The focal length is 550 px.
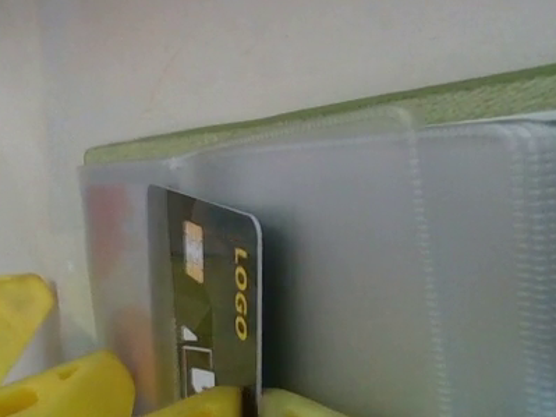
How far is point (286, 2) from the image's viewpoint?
9.6 centimetres

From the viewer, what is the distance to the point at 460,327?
7.6cm

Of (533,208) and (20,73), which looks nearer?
(533,208)

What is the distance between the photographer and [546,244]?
6.7 cm

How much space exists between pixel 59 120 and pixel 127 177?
55mm

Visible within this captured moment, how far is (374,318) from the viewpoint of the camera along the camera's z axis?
87 mm

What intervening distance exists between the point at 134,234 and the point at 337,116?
0.083 m

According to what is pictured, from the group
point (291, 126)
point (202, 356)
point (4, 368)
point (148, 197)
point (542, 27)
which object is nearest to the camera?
point (542, 27)

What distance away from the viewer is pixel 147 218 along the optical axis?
145 mm

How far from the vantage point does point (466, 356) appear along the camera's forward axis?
0.076 meters

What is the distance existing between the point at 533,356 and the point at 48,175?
0.595ft

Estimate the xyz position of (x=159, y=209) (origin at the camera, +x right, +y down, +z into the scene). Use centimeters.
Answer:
(-3.0, 0.0, 13.9)

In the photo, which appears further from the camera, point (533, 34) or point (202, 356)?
point (202, 356)

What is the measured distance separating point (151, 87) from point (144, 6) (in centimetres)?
2.0

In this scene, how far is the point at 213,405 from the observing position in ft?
0.270

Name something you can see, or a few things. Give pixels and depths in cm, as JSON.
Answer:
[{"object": "black card", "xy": [212, 304], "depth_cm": 11.6}]

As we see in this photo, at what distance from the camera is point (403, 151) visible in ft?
0.264

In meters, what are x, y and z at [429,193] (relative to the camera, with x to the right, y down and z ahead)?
(0.021, -0.002, 0.078)
